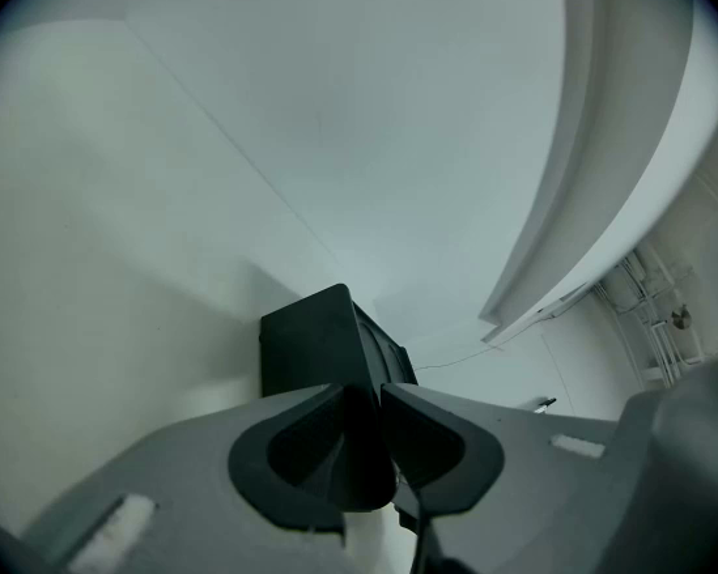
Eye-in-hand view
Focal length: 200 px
the point at <277, 213> distance to camera (centimeters): 23.4
Euclidean the point at <260, 305>–the point at <186, 183> (centimeters): 11.1
measured distance the point at <475, 263> to the point at <238, 416> (centimeters): 71.8
viewer distance to the point at <186, 183> (centimeters): 10.7
the point at <510, 178> z distance from camera (centimeters): 33.1
